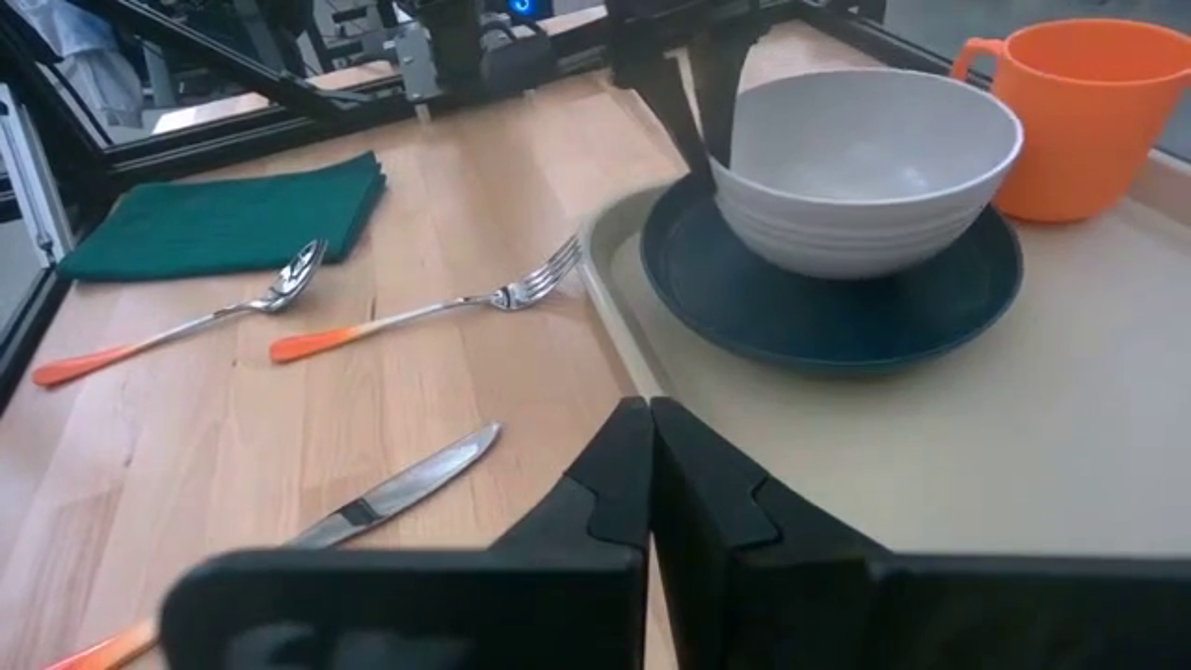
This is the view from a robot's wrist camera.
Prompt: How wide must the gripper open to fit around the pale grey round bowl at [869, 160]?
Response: Approx. 13.0 cm.

